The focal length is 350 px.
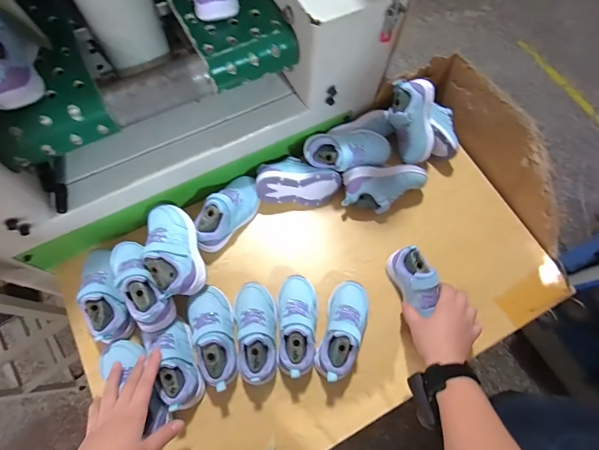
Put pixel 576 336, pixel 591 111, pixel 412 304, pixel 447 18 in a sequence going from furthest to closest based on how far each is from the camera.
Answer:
1. pixel 447 18
2. pixel 591 111
3. pixel 576 336
4. pixel 412 304

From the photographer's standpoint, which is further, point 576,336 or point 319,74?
point 576,336

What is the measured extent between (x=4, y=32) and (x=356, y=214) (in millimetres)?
565

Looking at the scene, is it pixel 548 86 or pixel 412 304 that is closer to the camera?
pixel 412 304

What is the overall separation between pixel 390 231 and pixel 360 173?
12.8 cm

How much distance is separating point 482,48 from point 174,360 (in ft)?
7.247

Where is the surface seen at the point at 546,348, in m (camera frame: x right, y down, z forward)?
(0.864, 0.432, 1.222)

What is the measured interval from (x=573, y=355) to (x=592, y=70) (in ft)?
5.184

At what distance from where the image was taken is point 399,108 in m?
0.644

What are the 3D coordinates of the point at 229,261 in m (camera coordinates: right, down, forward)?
(-0.128, 0.066, 0.635)

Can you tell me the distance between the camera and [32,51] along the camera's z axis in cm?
46.2

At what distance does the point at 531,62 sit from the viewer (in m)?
1.892

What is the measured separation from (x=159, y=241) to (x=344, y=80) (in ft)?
1.293

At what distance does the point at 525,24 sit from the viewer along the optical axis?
6.528 feet

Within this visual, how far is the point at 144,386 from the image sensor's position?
460 millimetres

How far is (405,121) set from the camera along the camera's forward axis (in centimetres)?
64.0

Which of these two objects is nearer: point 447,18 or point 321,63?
point 321,63

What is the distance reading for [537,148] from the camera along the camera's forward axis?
24.11 inches

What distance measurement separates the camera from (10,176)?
1.431 feet

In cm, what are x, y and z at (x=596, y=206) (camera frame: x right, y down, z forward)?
(132.9, -8.2, 155.8)

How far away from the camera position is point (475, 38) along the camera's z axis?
1.904 meters

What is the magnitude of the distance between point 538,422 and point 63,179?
948 mm

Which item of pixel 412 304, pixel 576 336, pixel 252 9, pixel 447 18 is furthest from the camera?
pixel 447 18
